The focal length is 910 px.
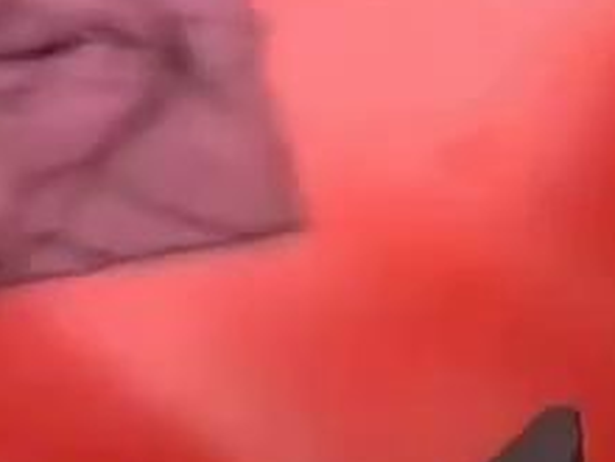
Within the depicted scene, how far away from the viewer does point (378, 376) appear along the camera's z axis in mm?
243

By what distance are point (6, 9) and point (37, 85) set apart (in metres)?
0.017

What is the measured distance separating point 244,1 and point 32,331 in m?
0.098

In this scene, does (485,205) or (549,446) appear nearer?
(549,446)

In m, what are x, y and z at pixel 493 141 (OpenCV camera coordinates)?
(0.050, -0.024, 0.243)

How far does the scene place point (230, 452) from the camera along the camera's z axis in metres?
0.244

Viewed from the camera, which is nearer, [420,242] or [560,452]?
[560,452]

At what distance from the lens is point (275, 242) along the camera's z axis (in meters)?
0.245

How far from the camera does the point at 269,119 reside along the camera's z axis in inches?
9.49

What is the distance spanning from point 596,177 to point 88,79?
0.423 ft

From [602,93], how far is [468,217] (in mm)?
51

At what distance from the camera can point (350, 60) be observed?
0.245m

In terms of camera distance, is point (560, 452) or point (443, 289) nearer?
point (560, 452)

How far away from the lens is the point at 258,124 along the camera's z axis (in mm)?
239

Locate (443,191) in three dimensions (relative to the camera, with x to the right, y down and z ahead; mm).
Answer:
(37, -10, 243)

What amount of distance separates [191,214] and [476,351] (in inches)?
3.19

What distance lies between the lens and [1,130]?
229 mm

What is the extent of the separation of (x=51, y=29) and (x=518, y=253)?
4.85 inches

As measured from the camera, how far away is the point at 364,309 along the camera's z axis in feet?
0.798

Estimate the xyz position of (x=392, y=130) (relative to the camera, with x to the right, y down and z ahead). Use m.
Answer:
(0.023, -0.026, 0.244)

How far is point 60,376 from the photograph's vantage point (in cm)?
24.7
